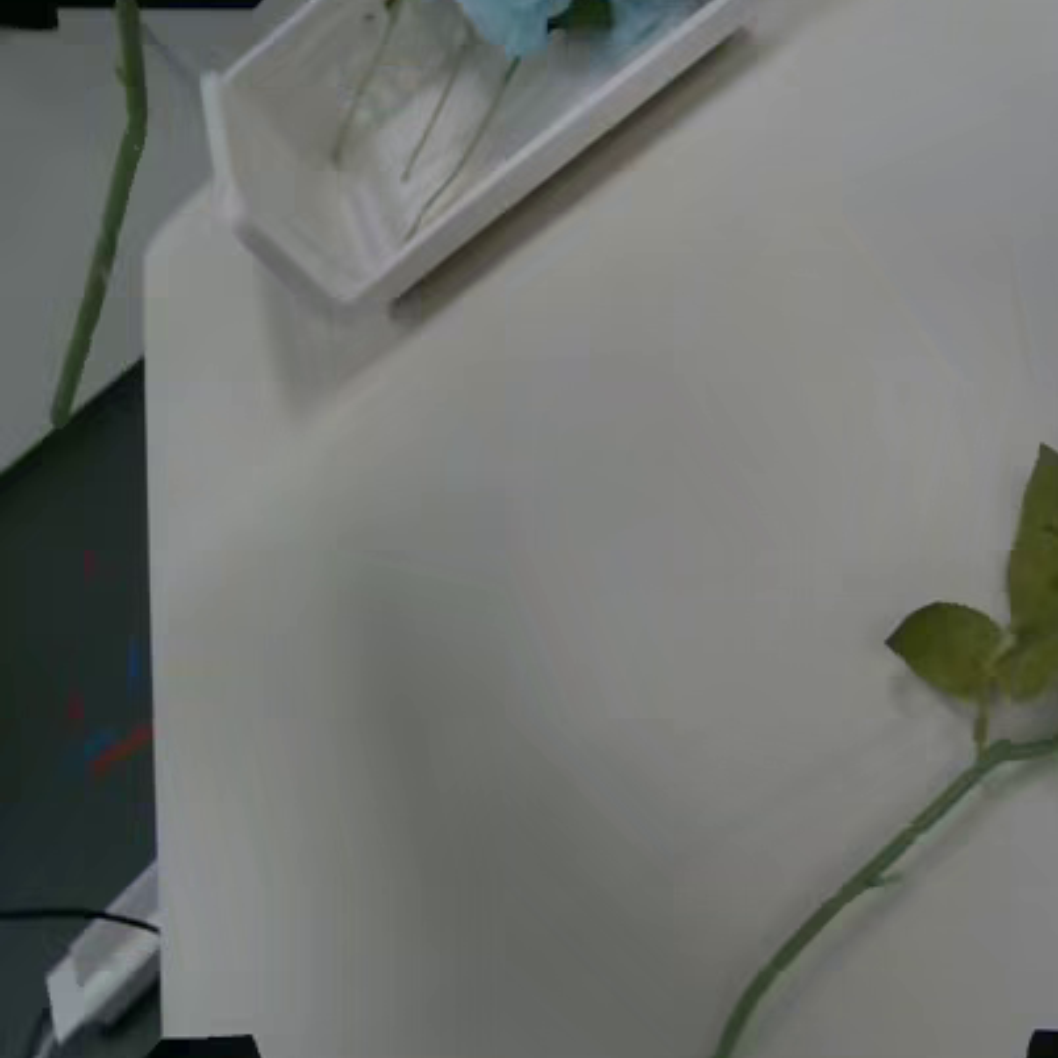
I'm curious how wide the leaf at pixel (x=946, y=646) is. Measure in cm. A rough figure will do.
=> 4 cm.
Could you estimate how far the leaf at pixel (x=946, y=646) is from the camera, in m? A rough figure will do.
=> 0.37 m.
